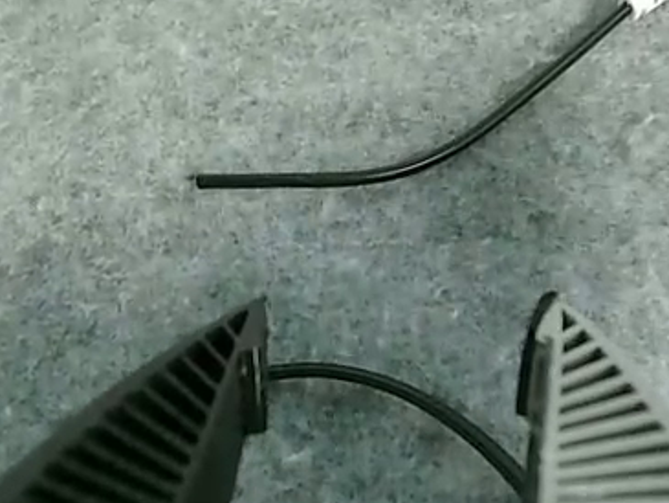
### At what distance from the camera does pixel column 10, row 283 appear? Round it.
approx. 20 cm

### If I'm looking through this camera, how far away is pixel column 74, row 133? Round it.
approx. 22 cm

### Please determine whether pixel column 213, row 109 is closer to the camera than pixel column 167, row 386.
no

